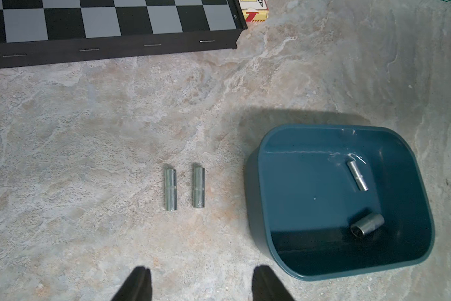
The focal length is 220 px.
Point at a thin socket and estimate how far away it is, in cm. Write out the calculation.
Position in the image: (352, 164)
Edge pixels: (350, 160), (364, 190)
Size in the image = √((364 - 350)² + (190 - 160)²) = 33 px
Physical size ≈ 4.8 cm
Depth = focal length × physical size / size in the image = 220 × 4.8 / 33 = 32.0 cm
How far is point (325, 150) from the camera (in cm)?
34.1
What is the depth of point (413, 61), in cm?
45.8
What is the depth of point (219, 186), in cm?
29.5
